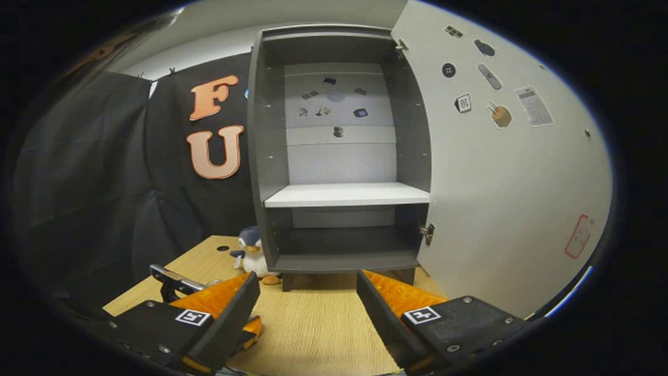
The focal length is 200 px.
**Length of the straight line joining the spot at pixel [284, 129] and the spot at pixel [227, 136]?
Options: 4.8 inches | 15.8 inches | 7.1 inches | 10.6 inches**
15.8 inches

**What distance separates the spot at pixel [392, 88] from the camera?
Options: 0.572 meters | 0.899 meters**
0.572 meters

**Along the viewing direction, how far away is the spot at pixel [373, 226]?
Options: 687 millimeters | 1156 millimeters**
687 millimeters

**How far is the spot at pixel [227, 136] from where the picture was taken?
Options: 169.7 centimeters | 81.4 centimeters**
81.4 centimeters

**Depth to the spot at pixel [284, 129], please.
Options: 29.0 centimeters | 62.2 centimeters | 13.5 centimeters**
62.2 centimeters

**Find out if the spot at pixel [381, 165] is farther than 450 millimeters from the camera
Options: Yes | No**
Yes

